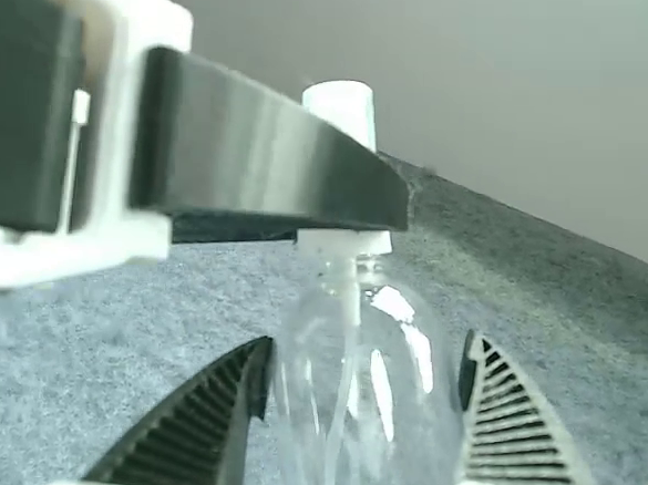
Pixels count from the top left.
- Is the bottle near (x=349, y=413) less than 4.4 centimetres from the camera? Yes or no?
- no
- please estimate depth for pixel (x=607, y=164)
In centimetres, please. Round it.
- 41 centimetres or so.
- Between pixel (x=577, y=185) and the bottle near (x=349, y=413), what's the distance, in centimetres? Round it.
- Roughly 40 centimetres.
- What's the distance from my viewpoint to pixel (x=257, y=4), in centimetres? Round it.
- The depth is 56 centimetres.
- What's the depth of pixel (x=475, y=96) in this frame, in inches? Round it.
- I'd estimate 18 inches.
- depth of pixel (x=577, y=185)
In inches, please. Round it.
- Roughly 17 inches.
